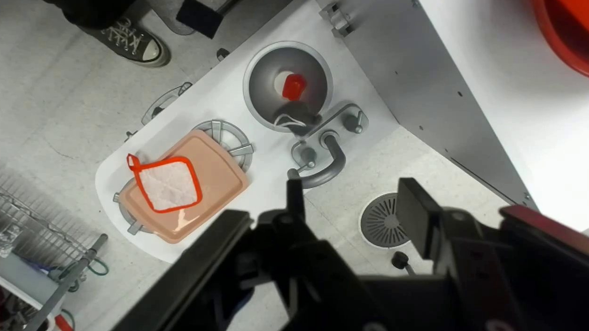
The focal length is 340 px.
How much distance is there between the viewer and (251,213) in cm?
70.7

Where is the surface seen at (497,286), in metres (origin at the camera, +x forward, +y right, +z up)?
(0.083, 0.049, -0.029)

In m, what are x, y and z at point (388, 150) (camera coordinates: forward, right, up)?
(1.127, 0.308, 0.048)

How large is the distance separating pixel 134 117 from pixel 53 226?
20.07 inches

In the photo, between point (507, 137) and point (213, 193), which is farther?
point (213, 193)

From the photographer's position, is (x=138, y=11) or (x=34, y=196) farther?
(x=34, y=196)

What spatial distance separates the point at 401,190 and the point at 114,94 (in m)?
1.082

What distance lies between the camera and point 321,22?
0.577 meters

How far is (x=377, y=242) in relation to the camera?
1.212 m

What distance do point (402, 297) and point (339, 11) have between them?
0.441 meters

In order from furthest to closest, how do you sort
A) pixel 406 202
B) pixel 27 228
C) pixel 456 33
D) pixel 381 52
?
1. pixel 27 228
2. pixel 381 52
3. pixel 456 33
4. pixel 406 202

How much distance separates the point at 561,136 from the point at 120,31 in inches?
38.57

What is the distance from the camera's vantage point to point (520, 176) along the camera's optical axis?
11.02 inches

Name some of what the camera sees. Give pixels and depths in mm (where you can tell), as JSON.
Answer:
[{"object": "gray toy", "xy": [296, 119]}, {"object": "pink tray", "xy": [214, 170], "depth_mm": 643}, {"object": "red-edged white cloth", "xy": [169, 185], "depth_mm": 641}, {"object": "toy sink", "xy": [261, 84], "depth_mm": 638}]

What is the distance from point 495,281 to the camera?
0.086 metres

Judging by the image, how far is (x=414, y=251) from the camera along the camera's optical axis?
48.91 inches

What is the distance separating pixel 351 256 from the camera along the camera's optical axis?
125.6 cm

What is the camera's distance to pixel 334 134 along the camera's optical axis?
628mm
